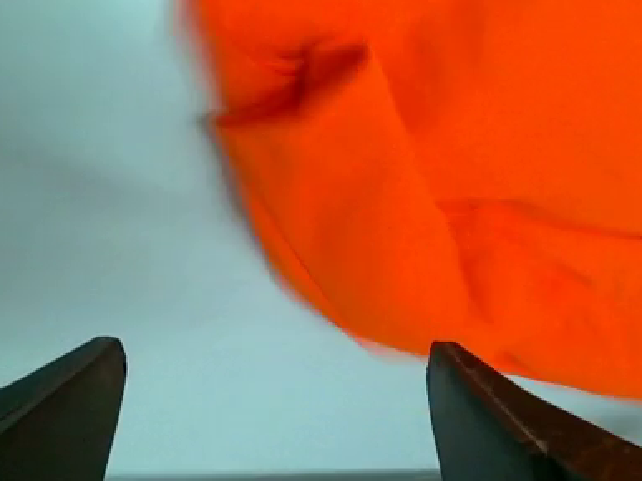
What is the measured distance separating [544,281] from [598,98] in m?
0.105

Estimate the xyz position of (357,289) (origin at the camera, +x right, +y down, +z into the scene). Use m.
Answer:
(0.017, 0.023, 0.305)

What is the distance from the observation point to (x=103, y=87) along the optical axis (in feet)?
0.736

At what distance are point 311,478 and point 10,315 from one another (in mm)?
237

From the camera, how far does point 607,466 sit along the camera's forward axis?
0.249 ft

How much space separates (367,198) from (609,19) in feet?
0.425

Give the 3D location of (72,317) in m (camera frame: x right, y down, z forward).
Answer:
(-0.105, 0.033, 0.270)

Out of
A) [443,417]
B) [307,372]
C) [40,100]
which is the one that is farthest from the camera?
[307,372]

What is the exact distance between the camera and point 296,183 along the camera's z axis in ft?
0.864

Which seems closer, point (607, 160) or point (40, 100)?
point (40, 100)

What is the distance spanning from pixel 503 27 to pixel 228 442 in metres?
0.253

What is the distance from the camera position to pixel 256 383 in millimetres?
343

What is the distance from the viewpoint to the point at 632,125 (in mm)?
316

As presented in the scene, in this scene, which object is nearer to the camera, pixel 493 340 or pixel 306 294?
pixel 306 294

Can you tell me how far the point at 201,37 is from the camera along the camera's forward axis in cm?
23.0

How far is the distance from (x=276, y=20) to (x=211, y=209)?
8.0 cm

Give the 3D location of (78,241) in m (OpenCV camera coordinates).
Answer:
(-0.095, 0.000, 0.252)

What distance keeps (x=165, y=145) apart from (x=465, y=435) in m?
0.170

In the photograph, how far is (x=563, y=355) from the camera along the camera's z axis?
0.403 m

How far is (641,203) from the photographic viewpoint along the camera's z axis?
0.341 metres

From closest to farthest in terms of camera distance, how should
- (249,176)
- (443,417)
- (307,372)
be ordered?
(443,417) → (249,176) → (307,372)

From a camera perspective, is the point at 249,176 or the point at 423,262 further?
the point at 423,262

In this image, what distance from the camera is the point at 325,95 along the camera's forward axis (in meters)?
0.248
